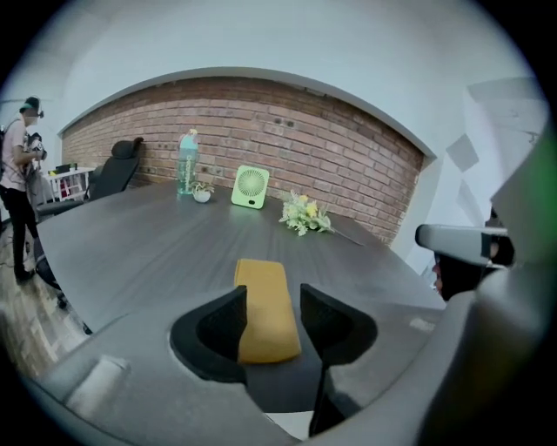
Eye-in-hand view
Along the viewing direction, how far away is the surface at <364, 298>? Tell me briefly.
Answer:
Roughly 20.5 cm from the viewpoint.
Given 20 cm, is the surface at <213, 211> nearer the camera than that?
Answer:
No
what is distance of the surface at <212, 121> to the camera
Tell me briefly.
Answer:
Maybe 63.7 cm.
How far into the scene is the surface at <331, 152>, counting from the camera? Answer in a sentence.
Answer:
It's roughly 70.3 cm from the lens.
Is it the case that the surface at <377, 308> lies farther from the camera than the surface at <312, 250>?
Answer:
No
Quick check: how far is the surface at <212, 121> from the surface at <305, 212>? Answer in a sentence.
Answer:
My estimate is 77.8 cm.
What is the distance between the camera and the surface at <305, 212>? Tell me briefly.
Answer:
Approximately 45.2 cm.
